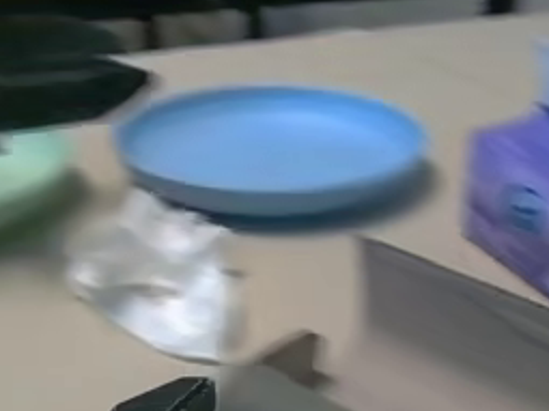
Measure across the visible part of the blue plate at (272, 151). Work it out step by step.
Real span: about 17.9 cm
Opposite edges: (121, 151), (423, 151)
Span in pixels = 423 - 121 = 302 px
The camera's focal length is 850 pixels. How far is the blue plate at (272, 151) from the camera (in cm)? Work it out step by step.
Distance from the camera = focal length * real span / span in pixels = 850 * 17.9 / 302 = 50.4 cm
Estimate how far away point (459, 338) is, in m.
0.314
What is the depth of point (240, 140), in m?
0.546
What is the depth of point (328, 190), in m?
0.439
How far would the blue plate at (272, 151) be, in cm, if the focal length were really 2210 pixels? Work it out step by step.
Distance from the camera = focal length * real span / span in pixels = 2210 * 17.9 / 302 = 131.0 cm
